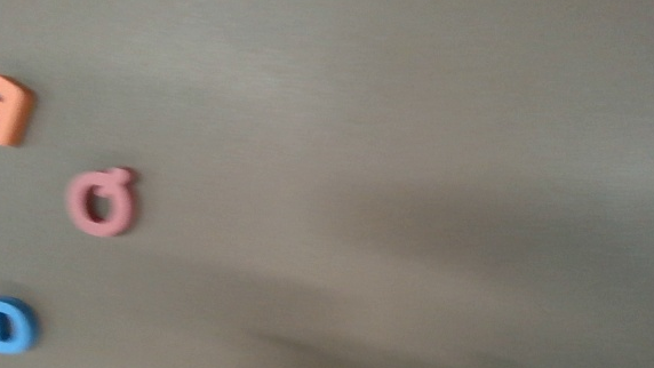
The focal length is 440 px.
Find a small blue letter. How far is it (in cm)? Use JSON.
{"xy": [9, 325], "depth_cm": 25.0}
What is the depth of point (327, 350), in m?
0.216
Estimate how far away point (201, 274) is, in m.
0.221
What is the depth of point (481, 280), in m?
0.195
